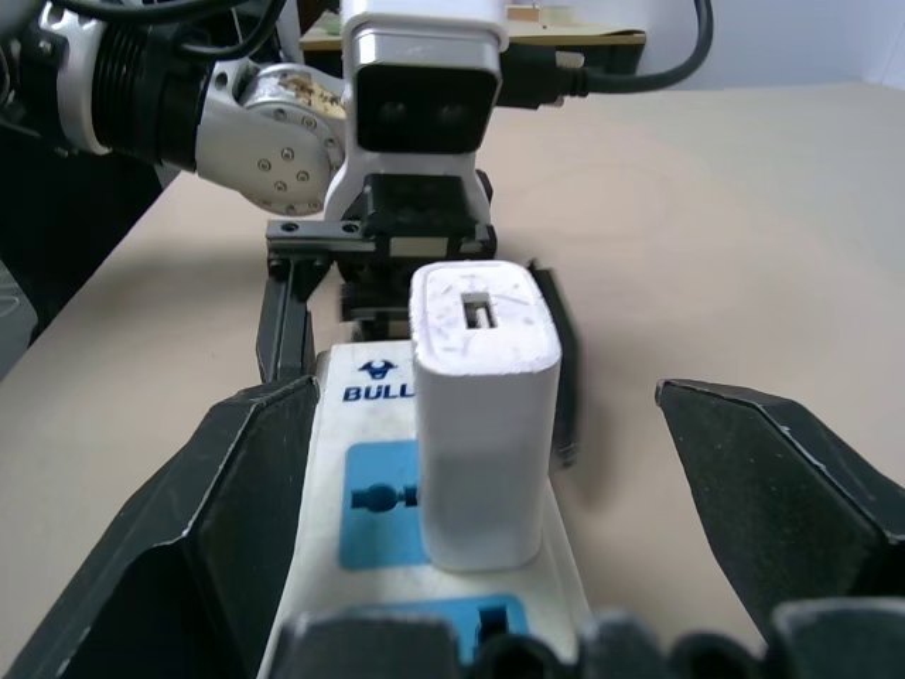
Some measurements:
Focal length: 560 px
Check the length of the white charger seen at 485,340. Measure in cm. approximately 6.0 cm
What gripper opening do I need for the white charger seen at 485,340 in cm? approximately 2.3 cm
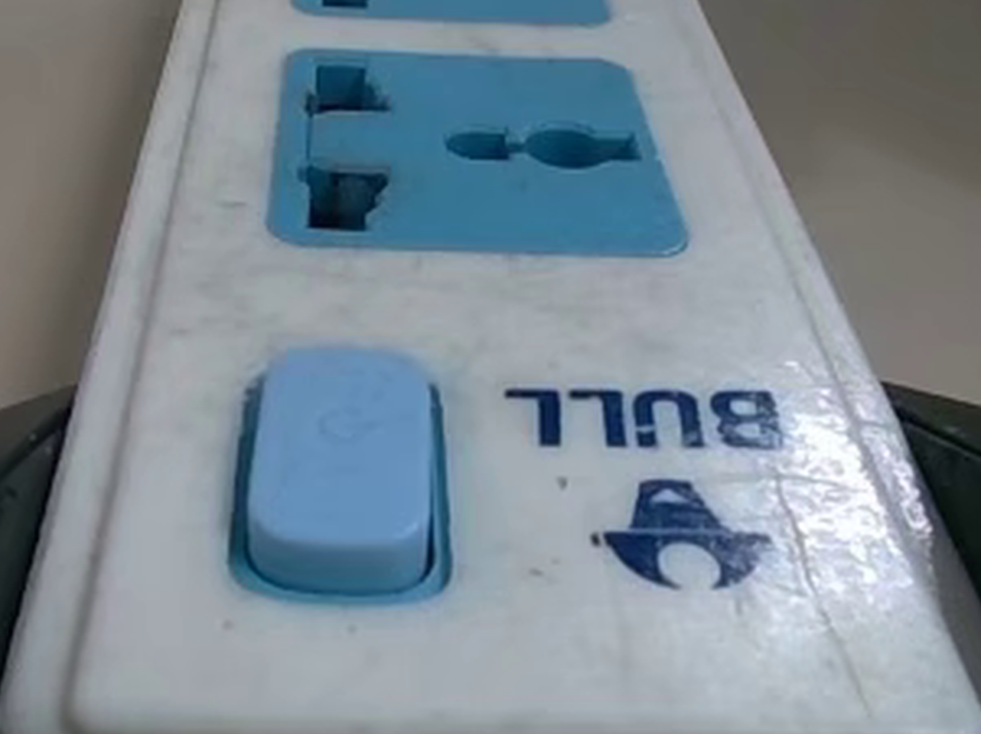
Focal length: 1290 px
What gripper opening do I need for the pale blue switch seen at 343,474 in cm? approximately 1.1 cm
